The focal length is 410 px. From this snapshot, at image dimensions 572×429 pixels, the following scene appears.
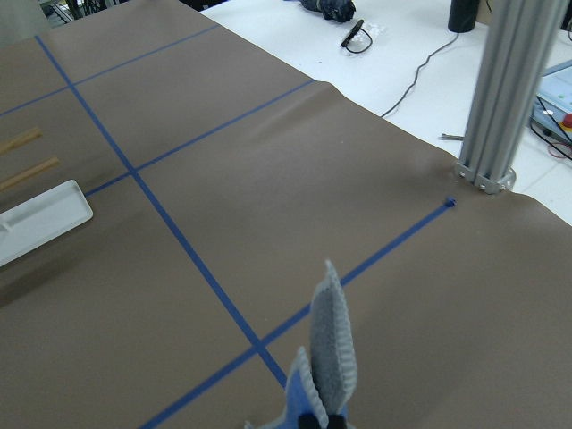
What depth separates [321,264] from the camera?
1.745 ft

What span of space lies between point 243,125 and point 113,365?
1.514ft

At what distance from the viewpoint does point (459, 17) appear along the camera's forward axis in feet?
3.561

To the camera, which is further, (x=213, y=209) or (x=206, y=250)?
(x=213, y=209)

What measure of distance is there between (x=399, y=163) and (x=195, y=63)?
0.567 meters

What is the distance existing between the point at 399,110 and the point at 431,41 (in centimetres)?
32.2

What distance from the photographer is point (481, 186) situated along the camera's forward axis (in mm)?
574

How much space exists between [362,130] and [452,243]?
26.8cm

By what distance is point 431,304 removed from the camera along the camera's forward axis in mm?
476

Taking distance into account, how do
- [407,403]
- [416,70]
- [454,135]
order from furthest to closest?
[416,70], [454,135], [407,403]

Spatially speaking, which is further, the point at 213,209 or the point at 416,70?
the point at 416,70

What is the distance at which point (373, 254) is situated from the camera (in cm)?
53.3

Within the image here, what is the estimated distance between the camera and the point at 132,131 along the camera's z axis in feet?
2.614

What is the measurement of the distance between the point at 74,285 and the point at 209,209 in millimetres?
210

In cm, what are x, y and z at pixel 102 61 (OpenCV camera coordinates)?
(-46.0, -37.9, 102.8)

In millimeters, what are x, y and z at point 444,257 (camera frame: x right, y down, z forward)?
(197, 56, 516)

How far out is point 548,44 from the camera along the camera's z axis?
0.427 m

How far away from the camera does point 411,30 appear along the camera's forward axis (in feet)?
3.766

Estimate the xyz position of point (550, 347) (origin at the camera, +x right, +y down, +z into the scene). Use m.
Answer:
(0.272, 0.139, 0.426)

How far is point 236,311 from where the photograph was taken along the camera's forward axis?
502 mm

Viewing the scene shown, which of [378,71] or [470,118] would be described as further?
[378,71]

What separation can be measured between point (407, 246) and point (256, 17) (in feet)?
3.535

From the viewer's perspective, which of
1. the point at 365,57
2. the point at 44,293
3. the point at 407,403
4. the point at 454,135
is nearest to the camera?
the point at 407,403
